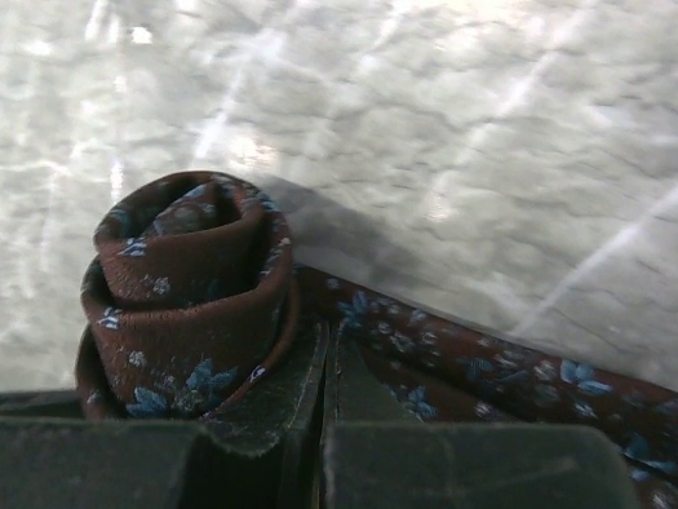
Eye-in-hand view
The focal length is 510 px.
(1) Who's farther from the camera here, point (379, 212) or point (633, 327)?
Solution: Point (379, 212).
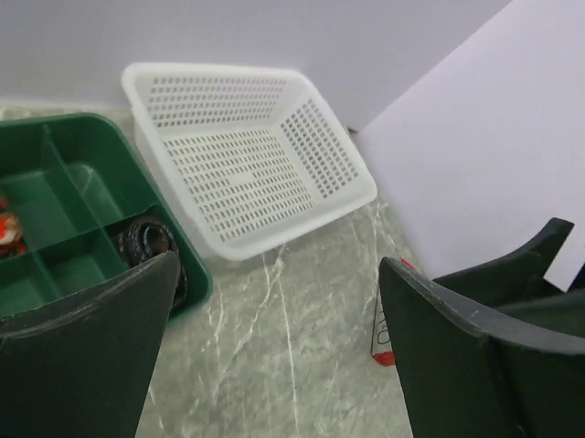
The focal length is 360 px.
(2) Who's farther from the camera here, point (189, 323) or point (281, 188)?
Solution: Point (281, 188).
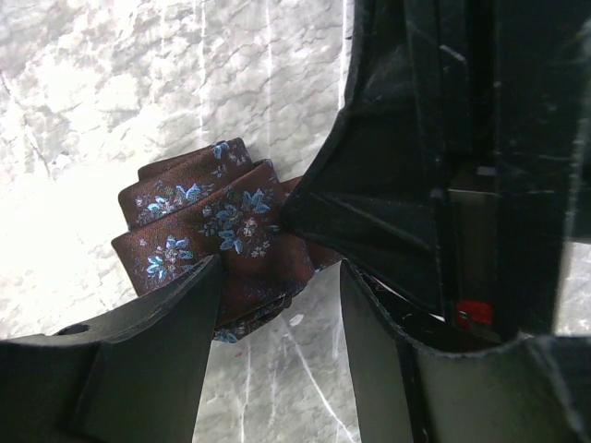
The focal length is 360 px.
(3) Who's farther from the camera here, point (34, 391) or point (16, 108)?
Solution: Point (16, 108).
